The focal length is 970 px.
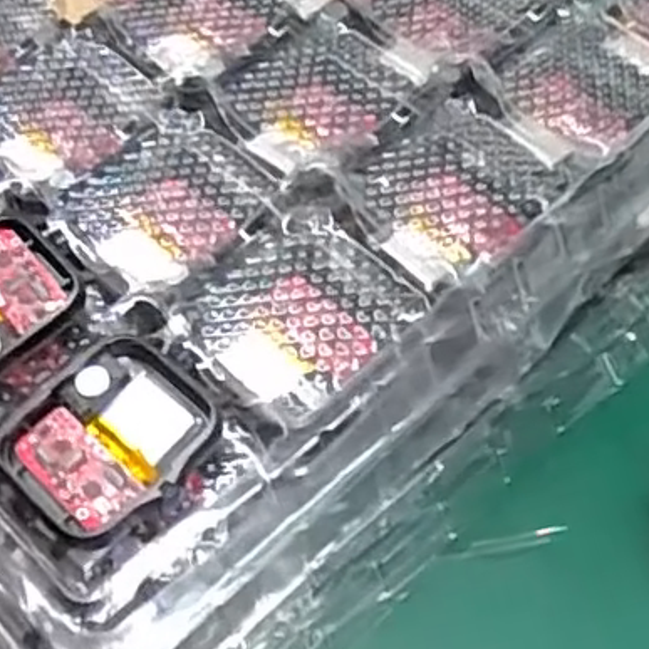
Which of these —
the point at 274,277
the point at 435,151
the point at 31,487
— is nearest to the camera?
the point at 31,487

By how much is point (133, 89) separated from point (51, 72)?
0.027m

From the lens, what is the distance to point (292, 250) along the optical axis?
0.247 m

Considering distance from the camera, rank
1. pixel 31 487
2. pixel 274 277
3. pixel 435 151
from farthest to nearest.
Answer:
pixel 435 151
pixel 274 277
pixel 31 487

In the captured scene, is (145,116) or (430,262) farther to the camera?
(145,116)

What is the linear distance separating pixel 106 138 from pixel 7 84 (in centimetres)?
4.2

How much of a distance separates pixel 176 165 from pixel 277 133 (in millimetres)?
31

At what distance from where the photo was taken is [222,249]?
0.810 ft

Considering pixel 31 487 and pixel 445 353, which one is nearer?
pixel 31 487

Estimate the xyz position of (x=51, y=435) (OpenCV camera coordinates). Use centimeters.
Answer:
(-6.1, 2.5, 21.1)

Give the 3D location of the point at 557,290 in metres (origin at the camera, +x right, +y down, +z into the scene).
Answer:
(0.059, -0.009, 0.252)

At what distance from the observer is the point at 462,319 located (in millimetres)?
245

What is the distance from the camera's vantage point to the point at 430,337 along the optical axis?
243 millimetres

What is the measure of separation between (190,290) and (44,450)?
0.054 m

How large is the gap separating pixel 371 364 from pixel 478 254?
0.138ft

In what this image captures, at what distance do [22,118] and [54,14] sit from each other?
1.74 inches

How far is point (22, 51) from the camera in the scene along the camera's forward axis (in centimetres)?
28.9

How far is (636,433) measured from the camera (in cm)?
30.3

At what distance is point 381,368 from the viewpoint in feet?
0.776

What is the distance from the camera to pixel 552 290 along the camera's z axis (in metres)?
0.251

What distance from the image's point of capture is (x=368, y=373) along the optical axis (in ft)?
0.767

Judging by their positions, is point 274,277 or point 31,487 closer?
point 31,487

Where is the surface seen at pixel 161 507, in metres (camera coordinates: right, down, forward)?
(-0.034, 0.038, 0.200)
